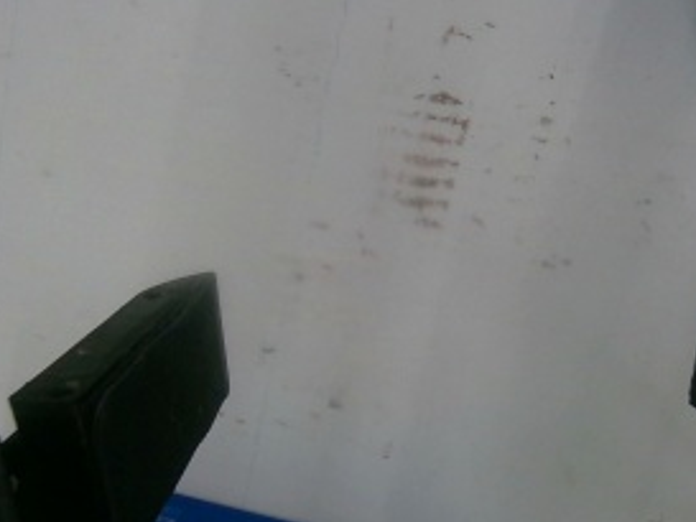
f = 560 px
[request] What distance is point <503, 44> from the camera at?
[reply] About 281 millimeters
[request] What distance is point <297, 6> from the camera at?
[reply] About 295 millimeters
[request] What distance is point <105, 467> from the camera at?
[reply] About 64 millimeters
